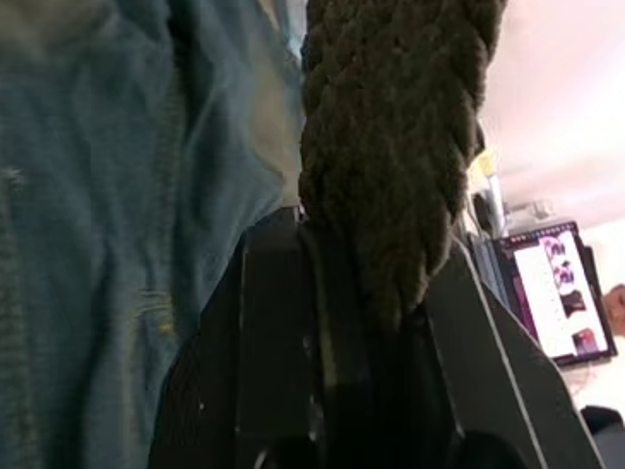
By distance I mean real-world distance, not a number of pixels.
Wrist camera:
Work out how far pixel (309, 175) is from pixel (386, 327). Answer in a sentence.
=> The distance is about 2.0cm.
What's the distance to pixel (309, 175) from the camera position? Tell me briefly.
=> Depth: 7.6cm.
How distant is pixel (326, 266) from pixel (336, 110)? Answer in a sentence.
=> I'd say 1.7cm.
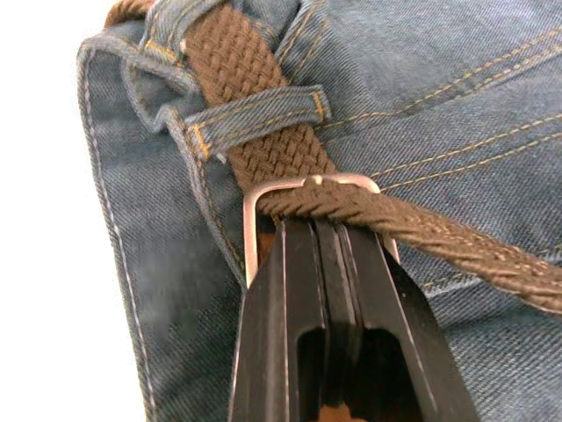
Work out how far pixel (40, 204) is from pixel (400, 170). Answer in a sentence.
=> The distance is about 13.5cm.
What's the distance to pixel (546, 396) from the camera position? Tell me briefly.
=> Depth: 8.6cm.
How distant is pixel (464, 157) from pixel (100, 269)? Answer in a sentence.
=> I'd say 12.7cm.
